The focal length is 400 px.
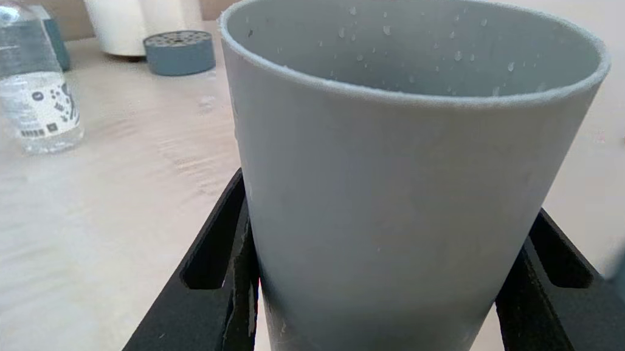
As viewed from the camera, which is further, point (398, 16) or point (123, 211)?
point (123, 211)

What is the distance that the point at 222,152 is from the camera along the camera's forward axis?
0.520 metres

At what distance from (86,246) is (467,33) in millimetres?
388

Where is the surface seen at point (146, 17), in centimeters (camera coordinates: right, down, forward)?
(-30.8, -29.4, 75.7)

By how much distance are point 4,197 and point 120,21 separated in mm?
446

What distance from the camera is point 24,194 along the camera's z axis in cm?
45.8

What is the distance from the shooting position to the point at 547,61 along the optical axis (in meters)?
0.085

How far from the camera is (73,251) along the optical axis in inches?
14.66

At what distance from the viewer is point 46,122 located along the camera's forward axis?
0.518 meters

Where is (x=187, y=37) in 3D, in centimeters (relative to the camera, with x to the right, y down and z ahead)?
(-23.7, -26.3, 76.9)

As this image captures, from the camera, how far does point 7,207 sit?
0.438m

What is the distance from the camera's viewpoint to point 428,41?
0.373 ft

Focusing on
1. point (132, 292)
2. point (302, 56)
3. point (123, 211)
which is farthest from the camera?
point (123, 211)

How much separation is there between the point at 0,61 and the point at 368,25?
502 mm

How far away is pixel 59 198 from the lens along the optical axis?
448 millimetres

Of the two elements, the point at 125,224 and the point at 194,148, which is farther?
the point at 194,148

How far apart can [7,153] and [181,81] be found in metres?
0.301

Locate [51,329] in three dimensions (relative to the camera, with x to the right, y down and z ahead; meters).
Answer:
(-0.193, 0.114, 0.297)

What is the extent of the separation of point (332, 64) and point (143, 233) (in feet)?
1.096

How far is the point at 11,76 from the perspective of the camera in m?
0.471

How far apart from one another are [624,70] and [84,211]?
0.473 meters

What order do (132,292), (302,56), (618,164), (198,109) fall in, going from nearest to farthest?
(302,56) → (618,164) → (132,292) → (198,109)

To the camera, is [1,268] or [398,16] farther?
[1,268]
